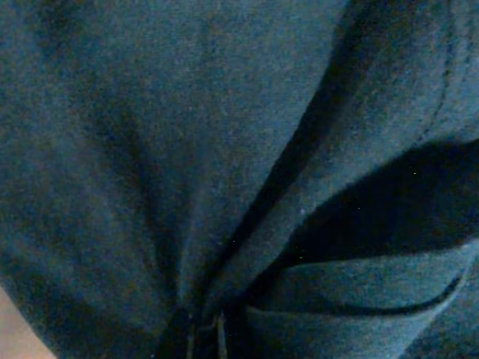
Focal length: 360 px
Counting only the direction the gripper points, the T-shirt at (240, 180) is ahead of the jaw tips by 1.2 cm.
